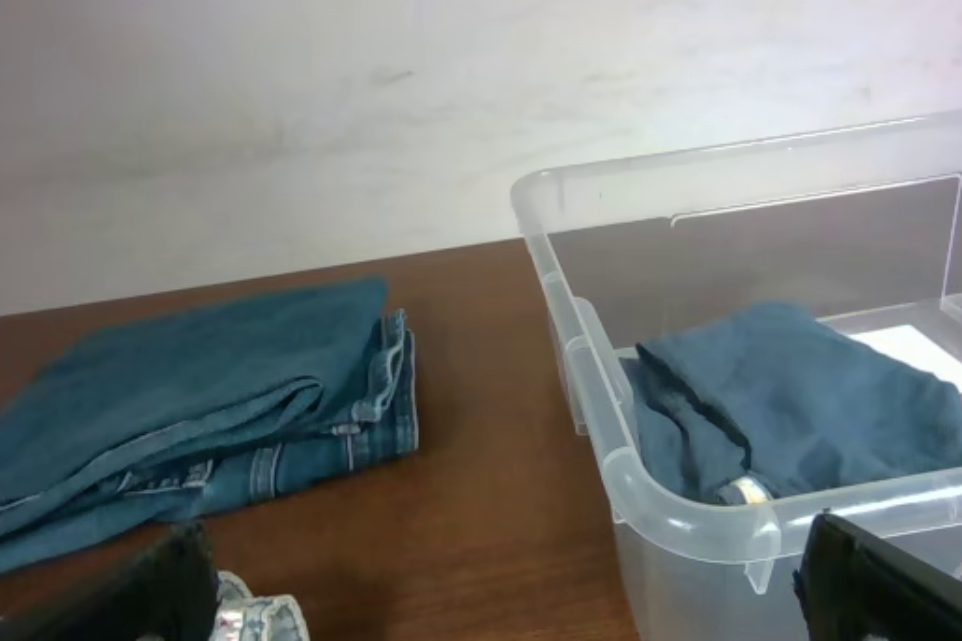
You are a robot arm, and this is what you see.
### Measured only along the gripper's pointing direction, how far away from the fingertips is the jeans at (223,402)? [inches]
Around 8 inches

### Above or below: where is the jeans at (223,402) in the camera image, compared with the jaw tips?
Above

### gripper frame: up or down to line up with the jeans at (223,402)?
Down

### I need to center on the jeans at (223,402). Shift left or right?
Left

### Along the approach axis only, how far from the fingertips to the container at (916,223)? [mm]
Around 324 millimeters

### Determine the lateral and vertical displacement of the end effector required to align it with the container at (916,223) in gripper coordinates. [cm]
Right: 27 centimeters, then down: 4 centimeters

